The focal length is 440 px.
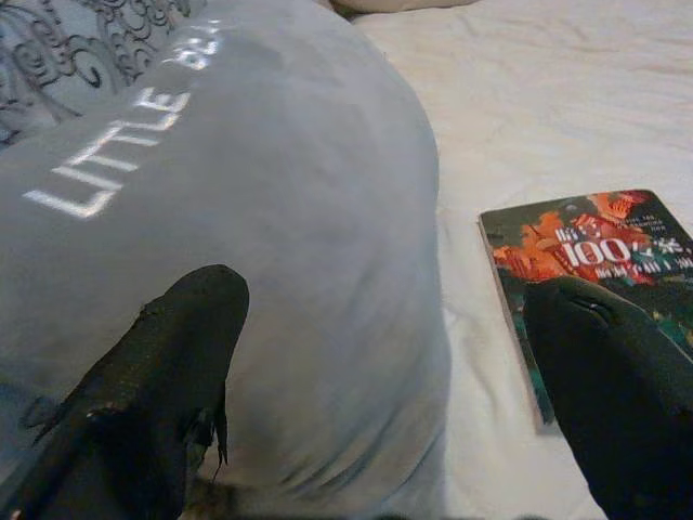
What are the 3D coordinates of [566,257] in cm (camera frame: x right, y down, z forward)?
(16.9, -0.1, 34.6)

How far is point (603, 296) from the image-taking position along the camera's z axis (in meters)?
0.08

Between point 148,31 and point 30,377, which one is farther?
point 148,31

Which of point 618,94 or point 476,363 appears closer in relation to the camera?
point 476,363

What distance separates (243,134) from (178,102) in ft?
0.10

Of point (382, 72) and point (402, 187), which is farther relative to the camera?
point (382, 72)

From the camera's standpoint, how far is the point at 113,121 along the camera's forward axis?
0.17 meters

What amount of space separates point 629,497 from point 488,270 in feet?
0.99

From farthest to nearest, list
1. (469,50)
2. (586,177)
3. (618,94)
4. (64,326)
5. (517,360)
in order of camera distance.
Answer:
(469,50), (618,94), (586,177), (517,360), (64,326)

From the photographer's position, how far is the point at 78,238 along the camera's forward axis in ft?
0.46

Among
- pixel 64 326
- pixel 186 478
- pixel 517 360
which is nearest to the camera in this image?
pixel 186 478

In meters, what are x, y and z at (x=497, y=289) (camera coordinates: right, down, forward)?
(0.113, 0.024, 0.341)

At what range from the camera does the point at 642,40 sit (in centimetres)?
68.8

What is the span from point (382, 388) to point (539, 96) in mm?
548

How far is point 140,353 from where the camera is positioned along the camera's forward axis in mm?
66

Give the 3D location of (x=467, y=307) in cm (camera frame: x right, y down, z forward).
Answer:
(8.8, 3.6, 33.4)

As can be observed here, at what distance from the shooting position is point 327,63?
254 millimetres

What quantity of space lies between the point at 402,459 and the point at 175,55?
0.700ft

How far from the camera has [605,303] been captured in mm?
79

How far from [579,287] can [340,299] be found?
9.8cm

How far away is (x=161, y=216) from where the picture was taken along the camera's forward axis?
0.15 metres

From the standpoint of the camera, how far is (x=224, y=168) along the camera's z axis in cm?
17.1

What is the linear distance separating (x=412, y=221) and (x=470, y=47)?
0.67 m
